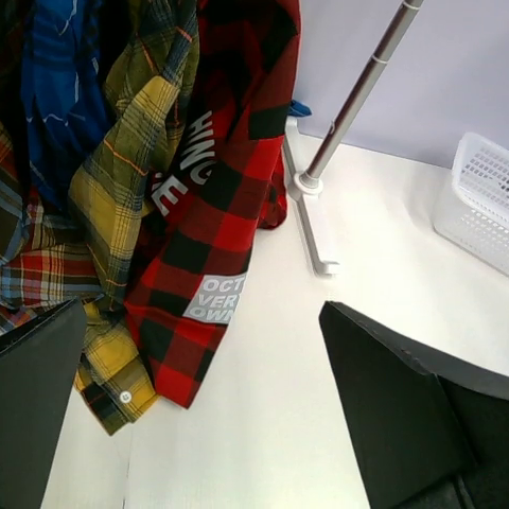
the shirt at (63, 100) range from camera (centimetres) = 29.8
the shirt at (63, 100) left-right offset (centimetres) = left 10.6
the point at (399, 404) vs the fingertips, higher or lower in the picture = lower
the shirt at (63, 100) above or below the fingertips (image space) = above
